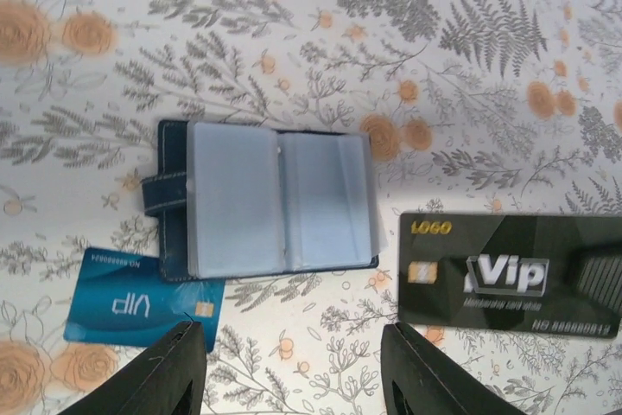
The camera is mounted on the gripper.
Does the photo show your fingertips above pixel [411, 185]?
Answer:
no
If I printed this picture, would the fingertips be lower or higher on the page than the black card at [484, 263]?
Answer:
lower
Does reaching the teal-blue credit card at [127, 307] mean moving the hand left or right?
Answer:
left
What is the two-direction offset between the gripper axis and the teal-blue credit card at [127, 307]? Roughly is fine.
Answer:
10 cm left; 8 cm down
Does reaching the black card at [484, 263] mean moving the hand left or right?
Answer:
right
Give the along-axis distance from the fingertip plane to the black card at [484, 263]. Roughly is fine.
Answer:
about 6 cm
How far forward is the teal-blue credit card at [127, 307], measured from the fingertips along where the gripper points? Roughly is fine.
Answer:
about 10 cm
